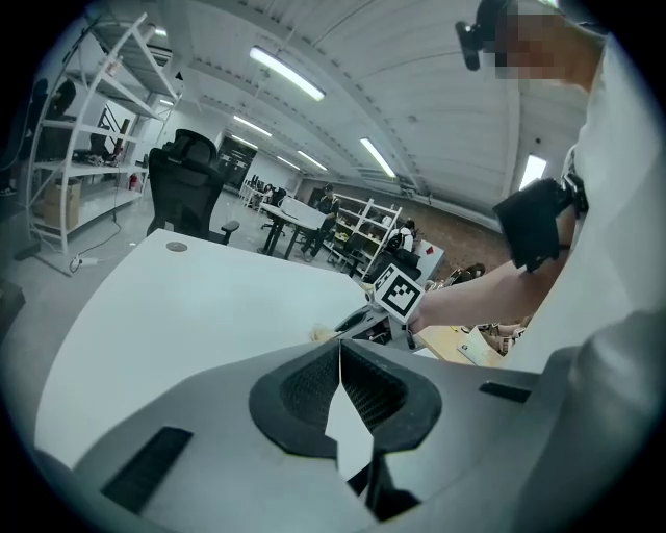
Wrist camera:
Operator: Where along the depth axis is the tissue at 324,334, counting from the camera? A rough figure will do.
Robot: That's 0.3 m.
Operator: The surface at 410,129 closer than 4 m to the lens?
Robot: Yes
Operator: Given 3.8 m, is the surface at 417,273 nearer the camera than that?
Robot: Yes
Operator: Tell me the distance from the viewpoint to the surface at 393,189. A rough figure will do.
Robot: Depth: 4.1 m.
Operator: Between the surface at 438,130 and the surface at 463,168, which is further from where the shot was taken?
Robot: the surface at 463,168
